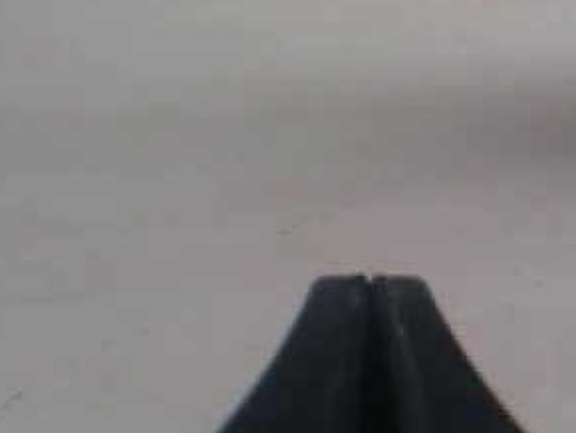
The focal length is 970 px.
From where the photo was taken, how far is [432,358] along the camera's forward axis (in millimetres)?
96

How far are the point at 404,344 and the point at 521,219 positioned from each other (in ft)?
0.934

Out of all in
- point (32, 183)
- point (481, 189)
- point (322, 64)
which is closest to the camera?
point (481, 189)

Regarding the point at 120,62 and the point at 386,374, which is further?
the point at 120,62

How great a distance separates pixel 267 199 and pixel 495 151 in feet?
0.319

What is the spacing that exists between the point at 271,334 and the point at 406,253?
0.060 metres

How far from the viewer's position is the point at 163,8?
51.4 centimetres

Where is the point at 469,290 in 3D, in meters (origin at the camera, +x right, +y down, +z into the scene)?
(0.065, 0.026, 0.349)

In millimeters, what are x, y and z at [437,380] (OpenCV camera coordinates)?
(14, 15, 92)

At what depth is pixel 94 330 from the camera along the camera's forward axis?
35.4cm

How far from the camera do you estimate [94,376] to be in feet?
1.116

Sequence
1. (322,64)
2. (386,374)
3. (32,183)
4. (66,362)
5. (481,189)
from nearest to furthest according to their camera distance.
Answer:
(386,374) → (66,362) → (481,189) → (32,183) → (322,64)

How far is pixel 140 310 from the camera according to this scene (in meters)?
0.358

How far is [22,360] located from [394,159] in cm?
16.1

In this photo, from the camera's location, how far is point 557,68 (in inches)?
17.45

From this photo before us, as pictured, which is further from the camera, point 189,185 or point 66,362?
point 189,185

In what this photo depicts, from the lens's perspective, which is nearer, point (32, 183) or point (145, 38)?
point (32, 183)

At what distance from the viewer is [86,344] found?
350 millimetres

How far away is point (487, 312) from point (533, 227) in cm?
4.7

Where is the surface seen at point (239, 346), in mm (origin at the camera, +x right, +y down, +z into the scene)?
(-16, 43, 342)

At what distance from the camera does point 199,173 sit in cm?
41.1

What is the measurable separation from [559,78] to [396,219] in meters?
0.120

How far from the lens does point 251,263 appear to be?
0.370 m
